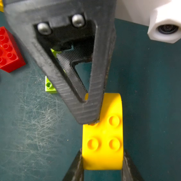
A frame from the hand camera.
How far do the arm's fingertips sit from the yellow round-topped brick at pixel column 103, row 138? Around 0.020 m to the yellow round-topped brick at pixel column 103, row 138.
